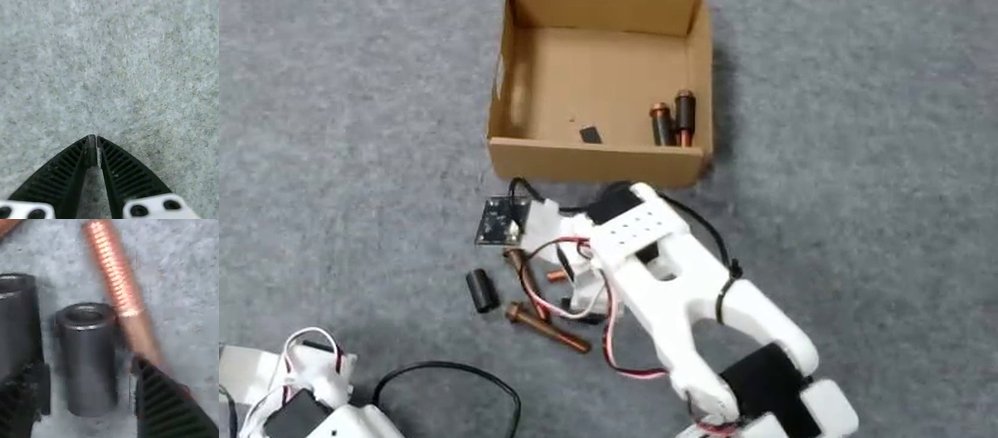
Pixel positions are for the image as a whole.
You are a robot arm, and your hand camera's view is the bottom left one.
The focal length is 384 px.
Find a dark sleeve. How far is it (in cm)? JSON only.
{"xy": [88, 354], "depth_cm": 11.3}
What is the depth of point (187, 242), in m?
0.108
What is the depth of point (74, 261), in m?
0.113
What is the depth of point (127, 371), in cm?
13.2
